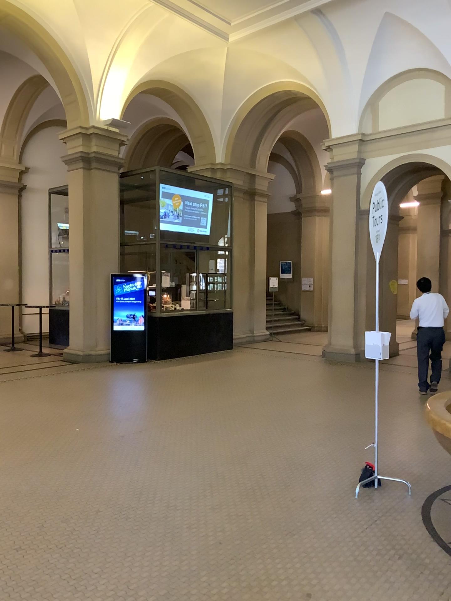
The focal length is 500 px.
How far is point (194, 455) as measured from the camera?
4676 millimetres

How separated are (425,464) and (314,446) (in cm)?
100

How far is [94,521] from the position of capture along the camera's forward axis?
11.3 ft

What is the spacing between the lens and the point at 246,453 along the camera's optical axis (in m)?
4.73

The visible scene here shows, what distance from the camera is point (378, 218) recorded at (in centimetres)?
417

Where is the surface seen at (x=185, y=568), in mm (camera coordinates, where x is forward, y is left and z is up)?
(2879, 225, -1581)

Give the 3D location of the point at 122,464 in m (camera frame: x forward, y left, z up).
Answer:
(4.44, 0.91, -1.52)

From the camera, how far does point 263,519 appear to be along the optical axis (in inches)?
137

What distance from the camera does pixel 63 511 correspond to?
3.56 meters

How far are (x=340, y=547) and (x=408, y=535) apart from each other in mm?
504

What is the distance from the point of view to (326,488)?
3955mm

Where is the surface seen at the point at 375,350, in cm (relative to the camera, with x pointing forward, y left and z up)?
(395, -120, -44)

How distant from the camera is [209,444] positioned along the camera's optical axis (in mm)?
4988

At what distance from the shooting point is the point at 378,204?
4.14 metres
